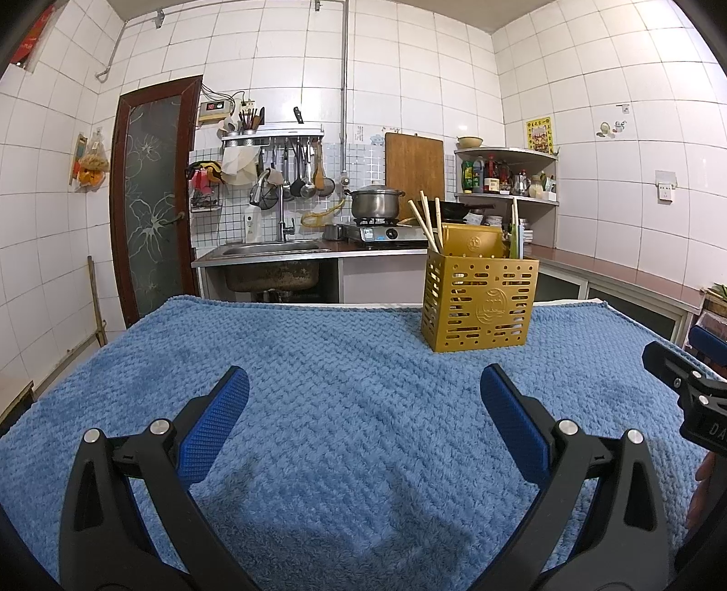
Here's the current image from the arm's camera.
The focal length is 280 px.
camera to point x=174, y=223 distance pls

1.41 meters

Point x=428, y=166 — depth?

1.73 meters

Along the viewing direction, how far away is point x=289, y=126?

1.43 meters

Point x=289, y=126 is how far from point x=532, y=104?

1.77 meters

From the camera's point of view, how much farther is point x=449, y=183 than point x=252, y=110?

0.54 meters

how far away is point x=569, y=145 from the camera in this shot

1.29 meters

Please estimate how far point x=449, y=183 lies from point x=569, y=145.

0.95 meters

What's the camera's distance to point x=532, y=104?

1.47 meters

